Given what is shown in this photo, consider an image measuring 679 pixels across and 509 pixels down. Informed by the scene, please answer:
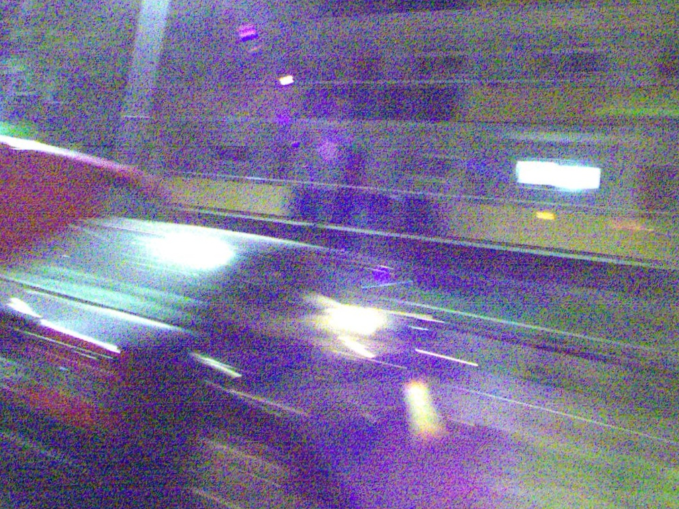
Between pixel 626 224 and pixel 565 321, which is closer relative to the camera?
pixel 565 321

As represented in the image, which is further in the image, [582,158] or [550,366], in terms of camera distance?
[582,158]

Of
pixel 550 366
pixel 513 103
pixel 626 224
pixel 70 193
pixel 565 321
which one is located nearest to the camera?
pixel 70 193

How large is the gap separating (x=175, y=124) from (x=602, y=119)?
41.7ft

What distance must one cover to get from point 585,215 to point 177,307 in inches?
472

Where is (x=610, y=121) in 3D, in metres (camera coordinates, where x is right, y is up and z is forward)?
(5.94, 2.81, 14.54)

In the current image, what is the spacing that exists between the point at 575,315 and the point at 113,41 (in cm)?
1223

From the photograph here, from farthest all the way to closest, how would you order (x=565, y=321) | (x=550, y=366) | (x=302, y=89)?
(x=302, y=89)
(x=565, y=321)
(x=550, y=366)

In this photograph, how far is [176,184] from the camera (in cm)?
2057

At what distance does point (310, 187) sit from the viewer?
64.7 feet

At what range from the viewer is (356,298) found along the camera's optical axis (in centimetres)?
415

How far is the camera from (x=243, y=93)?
19.6m

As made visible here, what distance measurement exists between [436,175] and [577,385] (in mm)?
9991

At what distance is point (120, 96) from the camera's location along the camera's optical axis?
18.7m

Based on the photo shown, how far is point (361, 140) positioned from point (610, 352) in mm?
11211

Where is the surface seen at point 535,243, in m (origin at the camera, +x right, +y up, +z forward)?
(4.46, 0.26, 15.20)

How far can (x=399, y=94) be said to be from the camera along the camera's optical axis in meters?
17.0

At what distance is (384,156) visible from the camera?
18609 mm

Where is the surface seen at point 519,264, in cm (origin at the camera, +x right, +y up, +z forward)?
(456, -23, 1693)

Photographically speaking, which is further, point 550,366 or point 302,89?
point 302,89

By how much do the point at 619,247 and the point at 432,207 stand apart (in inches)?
172

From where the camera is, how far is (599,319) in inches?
416

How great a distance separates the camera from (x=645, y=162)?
1536 cm
